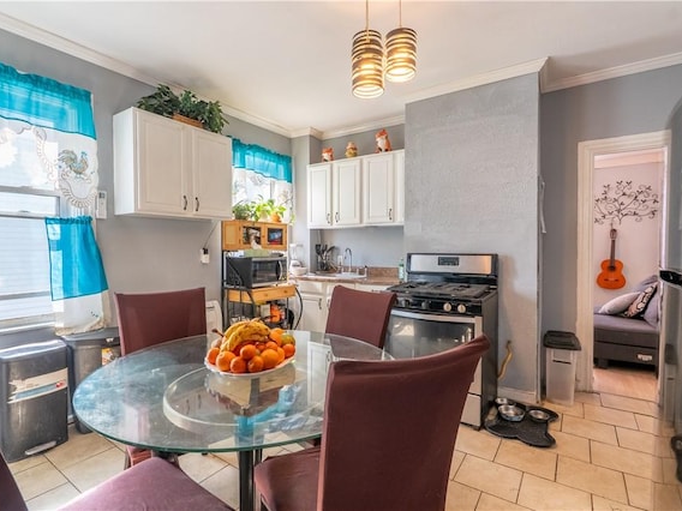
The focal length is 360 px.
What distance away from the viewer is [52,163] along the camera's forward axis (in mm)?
2342

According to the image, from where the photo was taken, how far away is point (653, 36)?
2.56m

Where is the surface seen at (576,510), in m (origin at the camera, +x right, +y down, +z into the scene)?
(1.12, 1.21, 1.77)

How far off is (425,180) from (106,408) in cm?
294

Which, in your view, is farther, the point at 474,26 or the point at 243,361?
the point at 474,26

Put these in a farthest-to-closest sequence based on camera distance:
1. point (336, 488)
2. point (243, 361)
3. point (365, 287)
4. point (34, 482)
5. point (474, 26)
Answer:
point (365, 287) > point (474, 26) > point (34, 482) > point (243, 361) > point (336, 488)

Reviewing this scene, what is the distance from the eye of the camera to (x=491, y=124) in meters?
3.04

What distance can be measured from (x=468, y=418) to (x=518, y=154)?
2.04 meters

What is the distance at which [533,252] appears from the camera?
290cm

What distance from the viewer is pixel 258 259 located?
343 cm

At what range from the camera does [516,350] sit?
9.80ft

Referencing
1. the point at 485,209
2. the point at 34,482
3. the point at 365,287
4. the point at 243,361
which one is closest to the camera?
the point at 243,361

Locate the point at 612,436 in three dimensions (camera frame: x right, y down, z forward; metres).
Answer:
(1.78, 1.19, 2.46)

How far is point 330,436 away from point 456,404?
1.22 feet

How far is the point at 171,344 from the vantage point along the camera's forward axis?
1899 millimetres

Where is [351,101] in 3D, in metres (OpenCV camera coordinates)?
(0.09, -1.52, 3.56)

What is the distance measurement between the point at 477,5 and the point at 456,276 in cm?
194

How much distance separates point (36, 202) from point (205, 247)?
4.49 feet

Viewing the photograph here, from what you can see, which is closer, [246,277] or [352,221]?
[246,277]

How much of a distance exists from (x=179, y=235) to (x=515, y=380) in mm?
3140

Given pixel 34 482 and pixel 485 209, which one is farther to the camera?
pixel 485 209

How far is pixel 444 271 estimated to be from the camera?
3.21 meters

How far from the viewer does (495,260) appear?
3019mm
